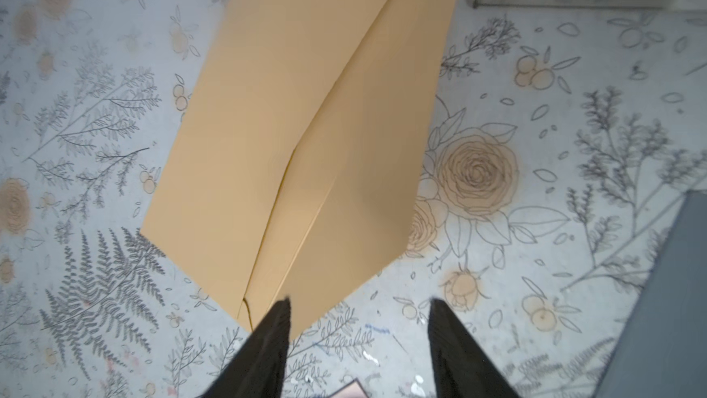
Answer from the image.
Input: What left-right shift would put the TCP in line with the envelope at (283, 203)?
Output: Left 4.7 centimetres
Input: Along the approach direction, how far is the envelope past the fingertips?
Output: 7.3 centimetres
